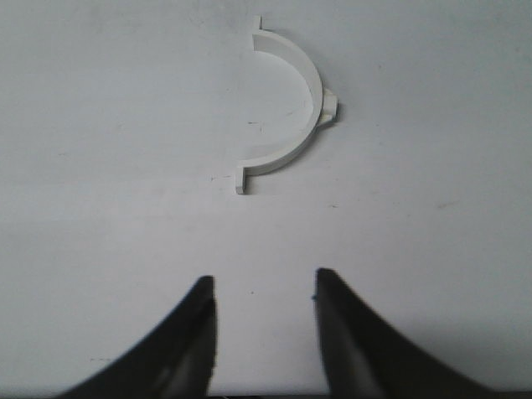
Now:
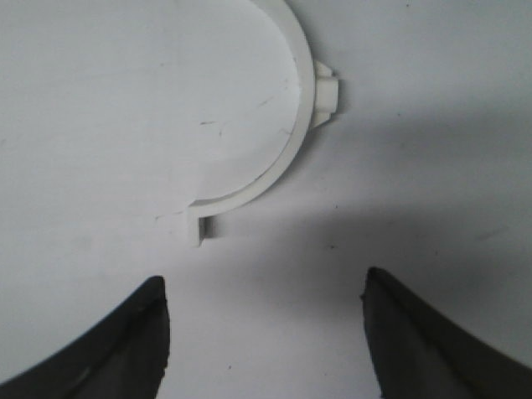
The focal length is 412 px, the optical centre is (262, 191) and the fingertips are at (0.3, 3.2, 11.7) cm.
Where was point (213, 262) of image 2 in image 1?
[247, 210]
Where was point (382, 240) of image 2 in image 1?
[368, 204]
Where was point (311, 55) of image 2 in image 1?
[321, 84]
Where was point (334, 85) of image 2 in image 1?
[335, 98]
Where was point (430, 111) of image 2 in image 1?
[398, 124]
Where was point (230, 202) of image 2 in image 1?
[265, 160]
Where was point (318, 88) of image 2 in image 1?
[324, 100]
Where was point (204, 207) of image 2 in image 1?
[247, 160]
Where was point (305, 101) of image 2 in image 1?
[315, 111]
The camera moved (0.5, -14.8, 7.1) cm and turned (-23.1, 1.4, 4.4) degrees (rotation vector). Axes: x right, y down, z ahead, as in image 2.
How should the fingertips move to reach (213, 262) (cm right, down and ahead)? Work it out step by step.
In image 1: (247, 210)
Lens distortion: small
With the camera's turn undone = (247, 210) rotated by (23.1, -1.4, -4.4) degrees = (230, 39)
Shift in y = 39 - 262 = -223 px
Pixels from centre = 39 - 191 = -152 px
Depth = (focal length * move down - pixels from centre * move ahead) / shift = (412 * (-14.8) - (-152) * 7.1) / (-223) = (-6097.6 - (-1079.2)) / (-223) = -5018.4 / (-223) = 22.5 cm
Right of the camera = (x - centre x) * depth / focal length = (213 - 262) * 22.5 / 412 = -2.7 cm
Down from the camera = (y - centre y) * depth / focal length = (262 - 191) * 22.5 / 412 = 3.9 cm
Offset = (right, down, depth) - fingertips = (-2.7, 3.9, 22.5) - (0.3, 3.2, 11.7) = (-3.0, 0.7, 10.8) cm
Would the fingertips close on that exact spot? no
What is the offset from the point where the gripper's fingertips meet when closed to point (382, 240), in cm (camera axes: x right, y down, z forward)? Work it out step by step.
In image 1: (368, 204)
Lens distortion: small
With the camera's turn undone = (368, 204) rotated by (23.1, -1.4, -4.4) degrees = (359, 22)
Shift in y = 22 - 240 = -218 px
Pixels from centre = 22 - 191 = -169 px
Depth = (focal length * move down - pixels from centre * move ahead) / shift = (412 * (-14.8) - (-169) * 7.1) / (-218) = (-6097.6 - (-1199.9)) / (-218) = -4897.7 / (-218) = 22.5 cm
Right of the camera = (x - centre x) * depth / focal length = (382 - 262) * 22.5 / 412 = 6.6 cm
Down from the camera = (y - centre y) * depth / focal length = (240 - 191) * 22.5 / 412 = 2.7 cm
Offset = (right, down, depth) - fingertips = (6.6, 2.7, 22.5) - (0.3, 3.2, 11.7) = (6.3, -0.5, 10.8) cm
Would the fingertips close on that exact spot? no
